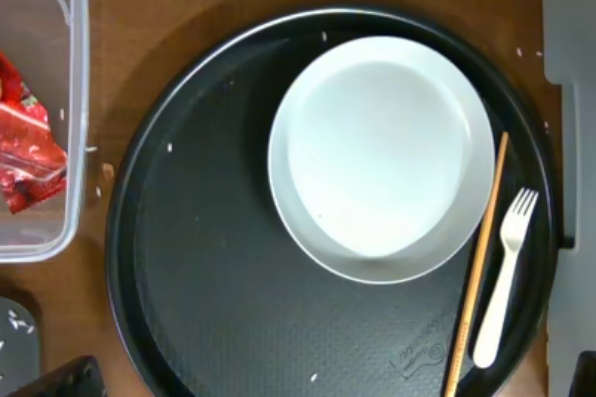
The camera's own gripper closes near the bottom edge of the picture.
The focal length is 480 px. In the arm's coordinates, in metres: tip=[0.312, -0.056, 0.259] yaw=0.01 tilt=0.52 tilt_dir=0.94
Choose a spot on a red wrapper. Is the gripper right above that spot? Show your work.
Red wrapper: pixel (3, 135)
Where the gripper would land: (221, 238)
Gap right in the picture ≈ -0.132 m
Gap up in the picture ≈ 0.067 m
Picture right, in the arm's axes = (cos(yaw), sin(yaw)) = (cos(0.01), sin(0.01)) = (1.000, 0.010)
Picture up, in the arm's axes = (-sin(yaw), cos(yaw)) = (-0.010, 1.000)
Move = gap right × picture right + gap up × picture up = -0.132 × (1.000, 0.010) + 0.067 × (-0.010, 1.000) = (-0.133, 0.066) m
New position = tip + move = (0.312, -0.056) + (-0.133, 0.066) = (0.179, 0.010) m
Length of the move = √((-0.133)² + 0.066²) = 0.148 m
Lined up (within 0.02 m)? 0.148 ≥ 0.02, so no
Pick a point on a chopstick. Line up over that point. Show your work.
Chopstick: pixel (461, 342)
Where the gripper would land: (221, 238)
Gap right in the picture ≈ 0.201 m
Gap up in the picture ≈ -0.095 m
Picture right, in the arm's axes = (cos(yaw), sin(yaw)) = (cos(0.01), sin(0.01)) = (1.000, 0.010)
Picture up, in the arm's axes = (-sin(yaw), cos(yaw)) = (-0.010, 1.000)
Move = gap right × picture right + gap up × picture up = 0.201 × (1.000, 0.010) + (-0.095) × (-0.010, 1.000) = (0.202, -0.093) m
New position = tip + move = (0.312, -0.056) + (0.202, -0.093) = (0.514, -0.149) m
Length of the move = √(0.202² + (-0.093)²) = 0.222 m
Lined up before the move (within 0.02 m)? 0.222 ≥ 0.02, so no
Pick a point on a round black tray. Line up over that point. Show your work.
Round black tray: pixel (289, 359)
Where the gripper would land: (221, 238)
Gap right in the picture ≈ 0.051 m
Gap up in the picture ≈ -0.095 m
Picture right, in the arm's axes = (cos(yaw), sin(yaw)) = (cos(0.01), sin(0.01)) = (1.000, 0.010)
Picture up, in the arm's axes = (-sin(yaw), cos(yaw)) = (-0.010, 1.000)
Move = gap right × picture right + gap up × picture up = 0.051 × (1.000, 0.010) + (-0.095) × (-0.010, 1.000) = (0.052, -0.094) m
New position = tip + move = (0.312, -0.056) + (0.052, -0.094) = (0.364, -0.150) m
Length of the move = √(0.052² + (-0.094)²) = 0.107 m
Lined up before the move (within 0.02 m)? 0.107 ≥ 0.02, so no
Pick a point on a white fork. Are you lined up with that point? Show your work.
White fork: pixel (516, 218)
Where the gripper would land: (221, 238)
Gap right in the picture ≈ 0.250 m
Gap up in the picture ≈ 0.012 m
Picture right, in the arm's axes = (cos(yaw), sin(yaw)) = (cos(0.01), sin(0.01)) = (1.000, 0.010)
Picture up, in the arm's axes = (-sin(yaw), cos(yaw)) = (-0.010, 1.000)
Move = gap right × picture right + gap up × picture up = 0.250 × (1.000, 0.010) + 0.012 × (-0.010, 1.000) = (0.250, 0.015) m
New position = tip + move = (0.312, -0.056) + (0.250, 0.015) = (0.562, -0.041) m
Length of the move = √(0.250² + 0.015²) = 0.250 m
Lined up (within 0.02 m)? 0.250 ≥ 0.02, so no
